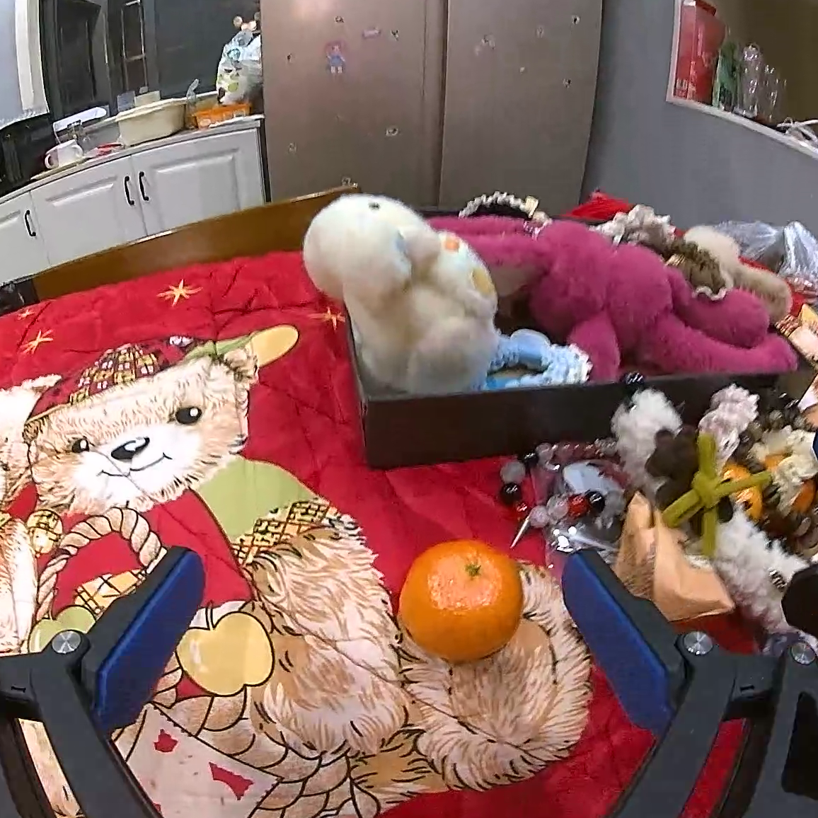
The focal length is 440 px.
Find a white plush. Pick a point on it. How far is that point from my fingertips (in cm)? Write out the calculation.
Where the fingertips would meet: at (380, 532), depth ~ 13.1 cm
White plush: at (416, 290), depth ~ 15.2 cm
Ahead = object depth - fingertip depth = 15.2 - 13.1 = 2.1 cm
Right of the fingertips ~ 1.3 cm
Down from the fingertips ~ -8.1 cm
Total distance = sqrt(ahead**2 + right**2 + down**2) = sqrt(2.1**2 + 1.3**2 + (-8.1)**2) = 8.5 cm
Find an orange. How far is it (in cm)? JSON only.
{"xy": [463, 594], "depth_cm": 11.5}
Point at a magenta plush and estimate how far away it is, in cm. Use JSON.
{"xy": [601, 296], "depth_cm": 20.1}
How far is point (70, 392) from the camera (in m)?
0.213
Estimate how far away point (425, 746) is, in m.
0.103
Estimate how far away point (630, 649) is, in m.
0.069
